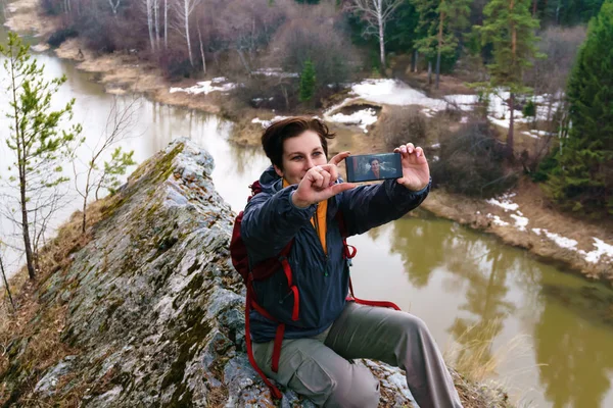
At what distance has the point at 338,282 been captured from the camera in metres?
2.37

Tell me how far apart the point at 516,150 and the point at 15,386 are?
712 inches

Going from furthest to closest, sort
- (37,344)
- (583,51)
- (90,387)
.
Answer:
1. (583,51)
2. (37,344)
3. (90,387)

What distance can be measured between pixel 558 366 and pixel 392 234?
607 centimetres

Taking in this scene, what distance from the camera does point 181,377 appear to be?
2.54 meters

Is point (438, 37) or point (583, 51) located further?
point (438, 37)

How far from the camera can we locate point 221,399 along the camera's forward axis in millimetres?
2357

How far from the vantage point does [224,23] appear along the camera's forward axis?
30.4 metres

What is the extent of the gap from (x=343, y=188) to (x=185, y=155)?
13.5 feet

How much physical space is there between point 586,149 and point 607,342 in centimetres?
615

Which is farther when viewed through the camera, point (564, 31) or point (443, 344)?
point (564, 31)

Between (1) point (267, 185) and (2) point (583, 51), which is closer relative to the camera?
(1) point (267, 185)

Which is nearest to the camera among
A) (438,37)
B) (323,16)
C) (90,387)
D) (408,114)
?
(90,387)

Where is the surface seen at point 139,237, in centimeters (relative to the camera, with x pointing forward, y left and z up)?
(425, 147, -29)

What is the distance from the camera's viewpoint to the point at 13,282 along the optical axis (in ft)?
23.3

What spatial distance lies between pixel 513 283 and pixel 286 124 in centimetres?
1215

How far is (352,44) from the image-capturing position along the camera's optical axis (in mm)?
29938

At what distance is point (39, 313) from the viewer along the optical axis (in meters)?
4.64

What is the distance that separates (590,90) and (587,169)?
2373 millimetres

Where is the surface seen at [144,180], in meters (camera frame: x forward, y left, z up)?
(5.87, 1.97, 0.29)

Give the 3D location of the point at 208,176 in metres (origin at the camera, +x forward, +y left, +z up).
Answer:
(5.44, 1.10, 0.31)

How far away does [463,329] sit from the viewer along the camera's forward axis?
1053 cm

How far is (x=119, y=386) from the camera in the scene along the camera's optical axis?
9.33 feet
